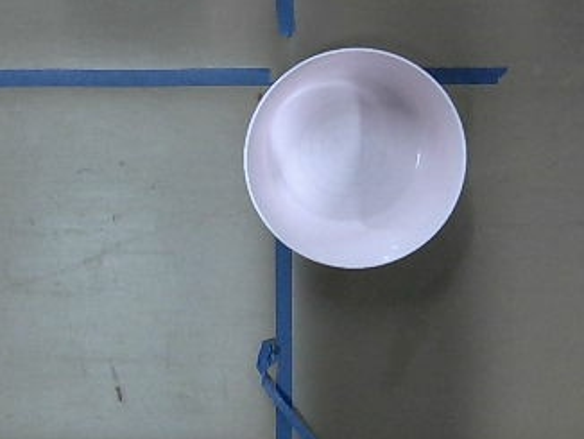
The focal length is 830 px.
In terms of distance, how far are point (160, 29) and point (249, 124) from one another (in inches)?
3.38

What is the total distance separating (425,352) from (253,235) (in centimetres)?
12.8

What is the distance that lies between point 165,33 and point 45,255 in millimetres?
152

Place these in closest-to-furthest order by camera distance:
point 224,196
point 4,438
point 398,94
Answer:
point 398,94, point 224,196, point 4,438

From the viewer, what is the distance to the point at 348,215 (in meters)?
0.494

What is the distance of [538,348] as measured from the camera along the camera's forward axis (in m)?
0.519

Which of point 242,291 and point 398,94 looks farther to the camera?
point 242,291

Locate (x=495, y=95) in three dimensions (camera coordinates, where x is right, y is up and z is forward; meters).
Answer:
(0.119, 0.073, 0.483)

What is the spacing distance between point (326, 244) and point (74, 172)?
15.6cm

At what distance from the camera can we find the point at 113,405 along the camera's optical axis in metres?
0.524

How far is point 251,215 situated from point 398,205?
0.287 ft

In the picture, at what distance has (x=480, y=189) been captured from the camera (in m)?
0.496

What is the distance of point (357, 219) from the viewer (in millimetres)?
493

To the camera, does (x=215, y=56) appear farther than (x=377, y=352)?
No

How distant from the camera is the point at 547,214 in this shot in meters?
0.500

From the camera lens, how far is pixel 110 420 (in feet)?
1.725

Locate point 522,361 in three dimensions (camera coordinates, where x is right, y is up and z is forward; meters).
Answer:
(0.142, -0.087, 0.521)

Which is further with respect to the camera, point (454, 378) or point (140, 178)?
point (454, 378)

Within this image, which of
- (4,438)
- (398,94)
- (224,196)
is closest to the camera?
(398,94)

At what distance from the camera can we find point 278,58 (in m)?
0.476

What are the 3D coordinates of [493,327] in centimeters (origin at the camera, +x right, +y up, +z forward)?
(12.3, -6.5, 51.6)

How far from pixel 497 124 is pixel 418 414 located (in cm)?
18.7

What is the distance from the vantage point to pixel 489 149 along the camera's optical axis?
0.491 metres
